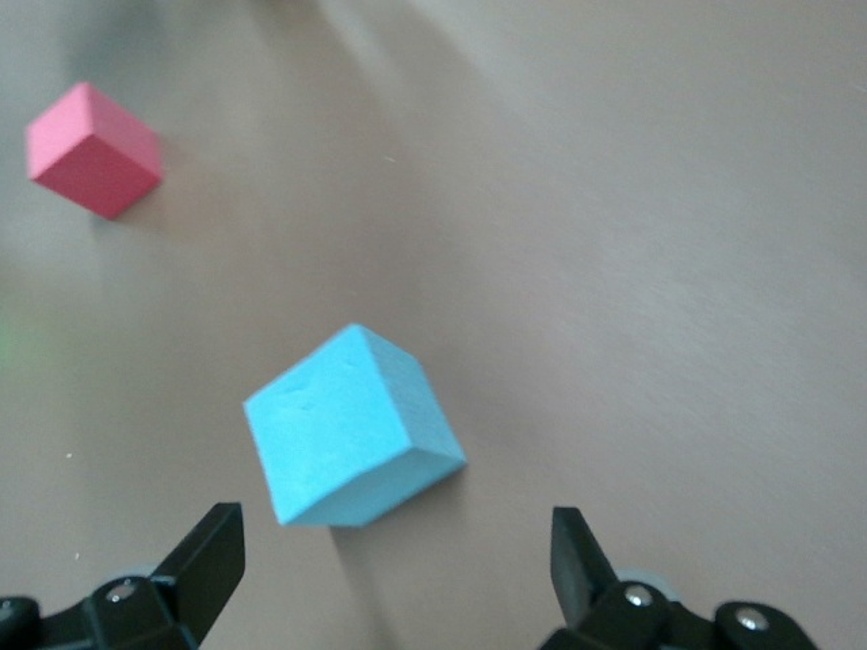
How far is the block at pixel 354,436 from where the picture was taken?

20.2 centimetres

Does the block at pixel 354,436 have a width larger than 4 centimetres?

yes

